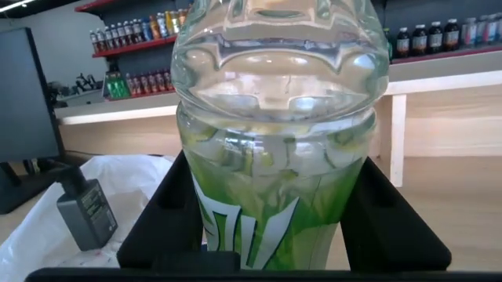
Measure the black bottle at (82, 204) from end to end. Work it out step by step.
True size ≈ 13.1 cm
Endpoints: (65, 169), (103, 245)
Apparent size = sqrt((103 - 65)^2 + (245 - 169)^2) = 85 px
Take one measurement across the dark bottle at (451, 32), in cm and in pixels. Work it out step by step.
True size ≈ 17.9 cm
Endpoints: (451, 19), (451, 50)
Apparent size = 50 - 19 = 31 px
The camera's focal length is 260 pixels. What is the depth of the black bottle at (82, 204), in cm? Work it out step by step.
Distance = focal length * true size / apparent size = 260 * 13.1 / 85 = 40.1 cm
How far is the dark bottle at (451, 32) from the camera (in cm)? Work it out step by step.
Distance = focal length * true size / apparent size = 260 * 17.9 / 31 = 150.1 cm
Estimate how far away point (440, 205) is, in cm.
34.9
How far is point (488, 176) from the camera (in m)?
0.381
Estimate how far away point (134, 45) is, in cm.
197.0
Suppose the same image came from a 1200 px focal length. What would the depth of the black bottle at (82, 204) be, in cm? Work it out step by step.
Distance = focal length * true size / apparent size = 1200 * 13.1 / 85 = 184.9 cm
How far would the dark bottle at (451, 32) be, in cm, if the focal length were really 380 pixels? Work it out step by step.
Distance = focal length * true size / apparent size = 380 * 17.9 / 31 = 219.4 cm
